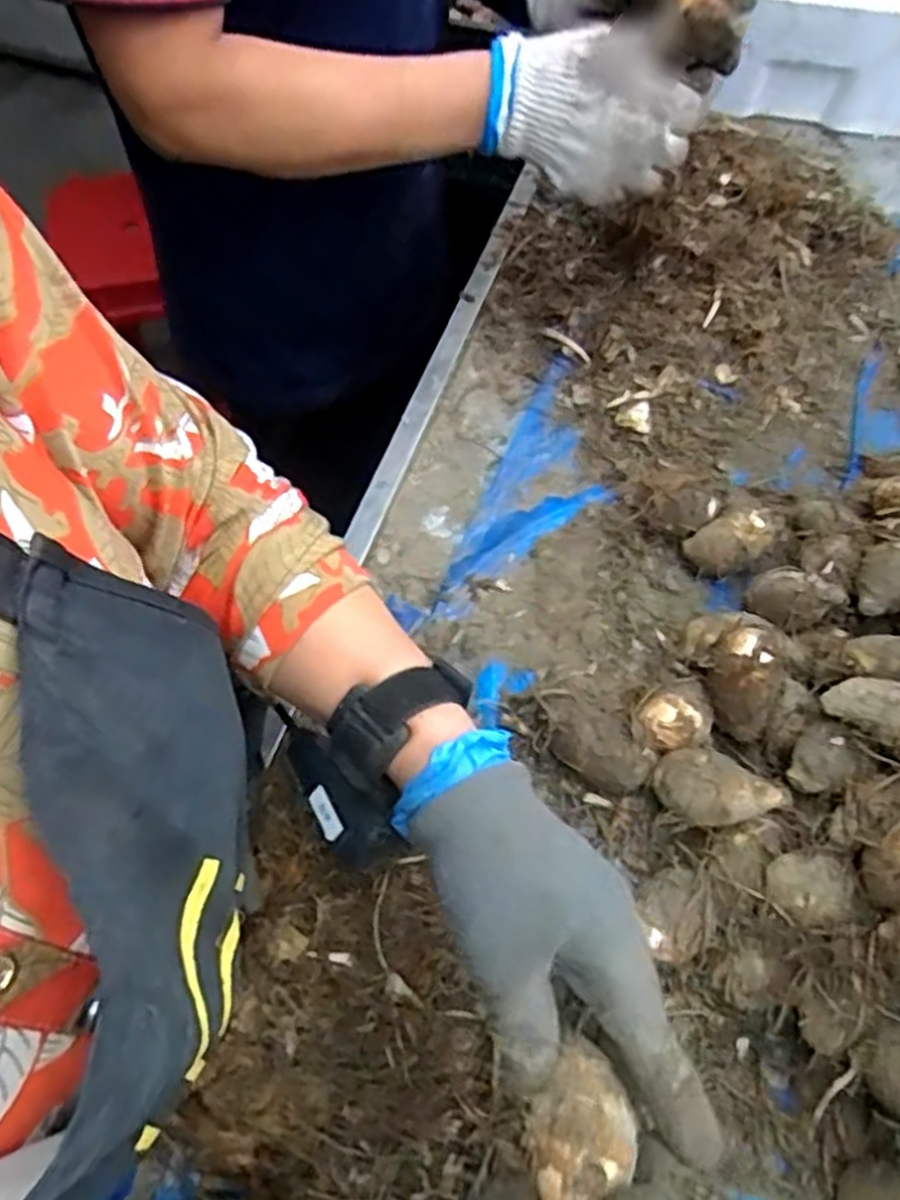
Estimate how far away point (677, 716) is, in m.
0.46
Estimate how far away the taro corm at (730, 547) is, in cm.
54.5
